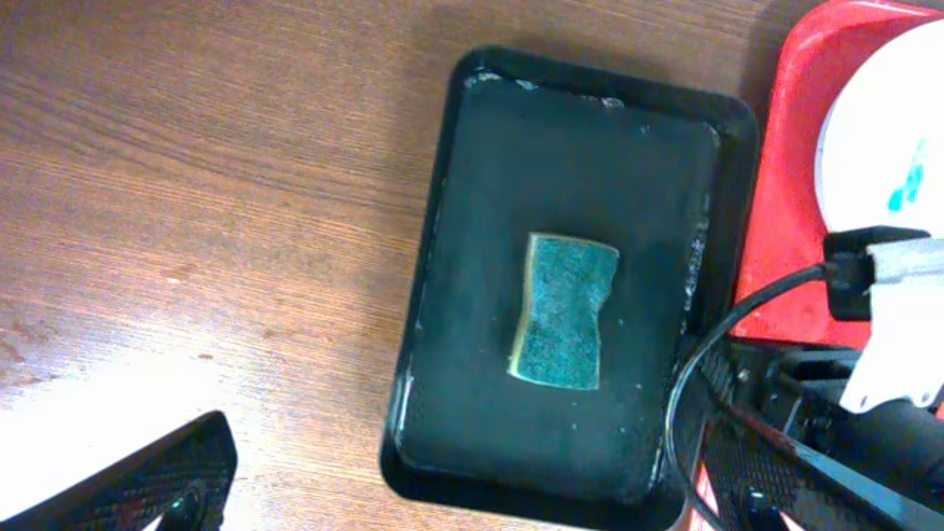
To grasp the sponge, the gripper must open about five centimetres.
Along its longest axis, the sponge measures nine centimetres.
The distance of the sponge at [568, 263] from the black tray at [592, 154] is about eight centimetres.
